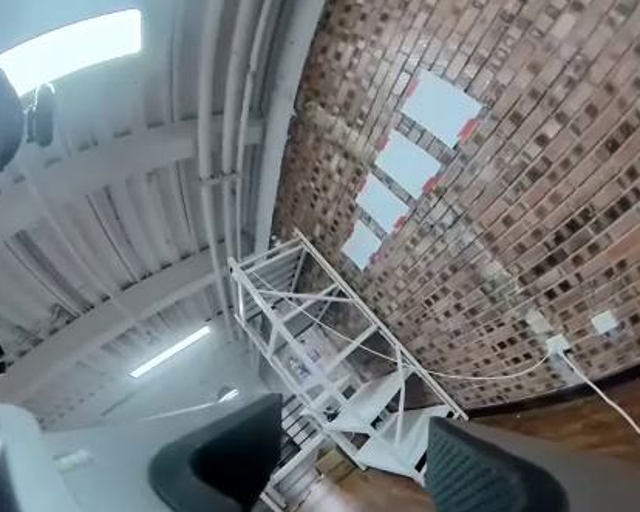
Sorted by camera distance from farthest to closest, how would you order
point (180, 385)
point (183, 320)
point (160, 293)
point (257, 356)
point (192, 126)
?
1. point (257, 356)
2. point (180, 385)
3. point (183, 320)
4. point (160, 293)
5. point (192, 126)

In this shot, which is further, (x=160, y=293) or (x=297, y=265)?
(x=160, y=293)

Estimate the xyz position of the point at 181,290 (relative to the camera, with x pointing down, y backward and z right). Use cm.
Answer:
(33.8, -238.8, -151.8)

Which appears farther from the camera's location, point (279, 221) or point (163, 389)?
point (163, 389)

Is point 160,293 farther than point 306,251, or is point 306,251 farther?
point 160,293

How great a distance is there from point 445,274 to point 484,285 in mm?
201

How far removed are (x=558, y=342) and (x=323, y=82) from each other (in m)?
1.775

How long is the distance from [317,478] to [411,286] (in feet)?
8.300

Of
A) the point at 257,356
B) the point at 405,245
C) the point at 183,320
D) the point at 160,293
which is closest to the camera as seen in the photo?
the point at 405,245

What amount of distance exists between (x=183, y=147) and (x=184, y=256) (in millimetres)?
1500

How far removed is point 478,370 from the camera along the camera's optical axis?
107.1 centimetres

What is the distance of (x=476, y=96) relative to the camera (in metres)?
0.682

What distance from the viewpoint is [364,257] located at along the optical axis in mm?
1474

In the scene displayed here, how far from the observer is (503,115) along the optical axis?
2.096ft

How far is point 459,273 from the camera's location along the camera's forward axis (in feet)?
3.295

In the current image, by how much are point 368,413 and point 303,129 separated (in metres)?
1.867

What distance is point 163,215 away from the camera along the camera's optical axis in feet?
6.642

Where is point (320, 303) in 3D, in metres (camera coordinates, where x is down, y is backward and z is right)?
(0.388, -1.871, 0.003)

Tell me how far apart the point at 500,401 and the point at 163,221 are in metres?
3.046

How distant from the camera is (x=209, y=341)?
13.911ft

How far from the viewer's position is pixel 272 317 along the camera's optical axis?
4.573ft

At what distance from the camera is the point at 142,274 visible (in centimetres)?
228.4

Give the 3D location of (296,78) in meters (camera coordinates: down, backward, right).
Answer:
(-1.103, -1.303, -0.171)
